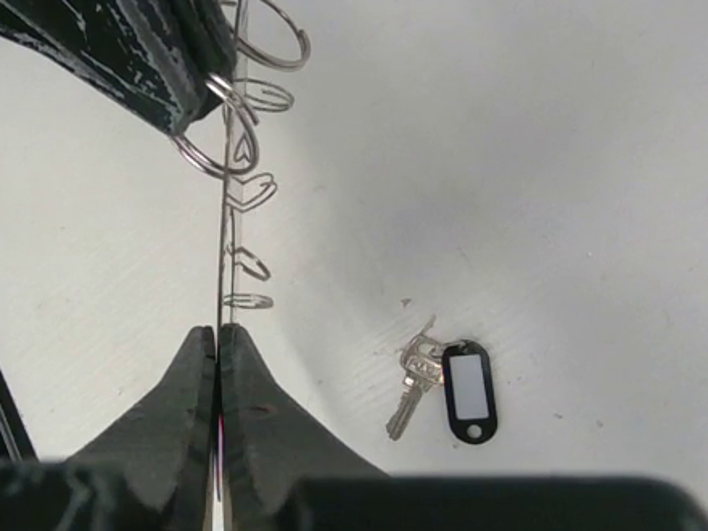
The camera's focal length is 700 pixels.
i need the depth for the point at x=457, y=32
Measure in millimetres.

380 millimetres

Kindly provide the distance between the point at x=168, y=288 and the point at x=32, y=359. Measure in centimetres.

10.2 centimetres

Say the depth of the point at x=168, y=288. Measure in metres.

0.391 metres

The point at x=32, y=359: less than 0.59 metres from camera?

yes

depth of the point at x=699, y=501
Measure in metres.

0.321 metres

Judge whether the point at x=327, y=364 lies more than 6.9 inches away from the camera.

yes

